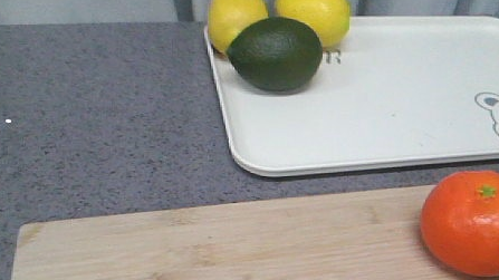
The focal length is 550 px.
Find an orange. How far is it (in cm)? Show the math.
Pixel: (479, 215)
Endpoints: (459, 270), (498, 173)
Span in pixels = √((498 - 459)² + (270 - 173)²) = 105 px
Physical span ≈ 6.7 cm
Distance = focal length · physical span / span in pixels = 550 · 6.7 / 105 = 35.1 cm
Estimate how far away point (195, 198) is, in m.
0.40
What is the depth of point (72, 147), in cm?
43.0
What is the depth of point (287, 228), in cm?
37.1
